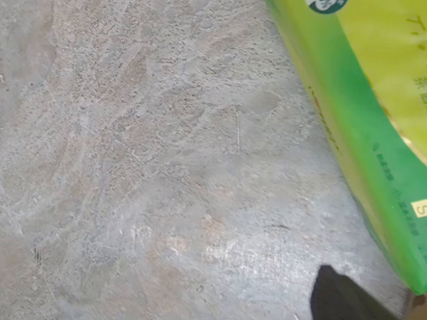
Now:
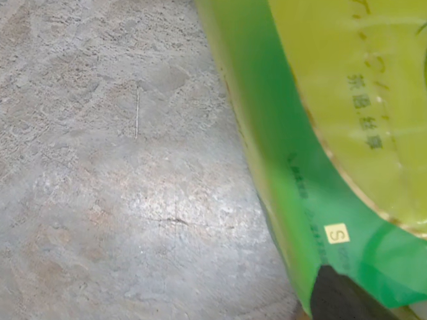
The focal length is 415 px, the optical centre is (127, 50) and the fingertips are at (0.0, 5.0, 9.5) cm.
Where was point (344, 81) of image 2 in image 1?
[411, 83]
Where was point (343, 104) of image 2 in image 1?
[413, 101]
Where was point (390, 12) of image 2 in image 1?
out of view
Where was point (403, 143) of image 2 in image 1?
out of view
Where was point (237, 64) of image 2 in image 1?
[323, 79]
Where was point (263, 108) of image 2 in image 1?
[347, 108]
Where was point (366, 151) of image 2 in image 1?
out of view
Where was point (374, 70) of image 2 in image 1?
out of view
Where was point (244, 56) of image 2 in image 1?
[328, 70]
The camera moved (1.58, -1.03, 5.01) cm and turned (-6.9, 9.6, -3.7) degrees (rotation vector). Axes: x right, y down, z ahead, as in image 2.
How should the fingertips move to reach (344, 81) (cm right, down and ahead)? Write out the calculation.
Same point in image 1: (411, 83)
Lens distortion: small
With the camera's turn undone = (411, 83) rotated by (6.9, -9.6, 3.7) degrees = (317, 47)
Shift in y = 47 - 81 = -34 px
Pixels from centre = 47 - 50 = -3 px
Depth = (focal length * move down - pixels from centre * move ahead) / shift = (415 * (-1.03) - (-3) * 5.01) / (-34) = (-427.45 - (-15.03)) / (-34) = -412.42 / (-34) = 12.1 cm
Right of the camera = (x - centre x) * depth / focal length = (344 - 127) * 12.1 / 415 = 6.3 cm
Down from the camera = (y - centre y) * depth / focal length = (81 - 50) * 12.1 / 415 = 0.9 cm
Offset = (right, down, depth) - fingertips = (6.3, 0.9, 12.1) - (0.0, 5.0, 9.5) = (6.3, -4.1, 2.6) cm
Between the fingers? no
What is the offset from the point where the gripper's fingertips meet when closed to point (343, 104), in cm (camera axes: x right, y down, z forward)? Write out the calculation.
Same point in image 1: (413, 101)
Lens distortion: small
With the camera's turn undone = (413, 101) rotated by (6.9, -9.6, 3.7) degrees = (316, 63)
Shift in y = 63 - 104 = -41 px
Pixels from centre = 63 - 50 = 13 px
Depth = (focal length * move down - pixels from centre * move ahead) / shift = (415 * (-1.03) - 13 * 5.01) / (-41) = (-427.45 - 65.13) / (-41) = -492.58 / (-41) = 12.0 cm
Right of the camera = (x - centre x) * depth / focal length = (343 - 127) * 12.0 / 415 = 6.2 cm
Down from the camera = (y - centre y) * depth / focal length = (104 - 50) * 12.0 / 415 = 1.6 cm
Offset = (right, down, depth) - fingertips = (6.2, 1.6, 12.0) - (0.0, 5.0, 9.5) = (6.2, -3.4, 2.5) cm
Between the fingers? no
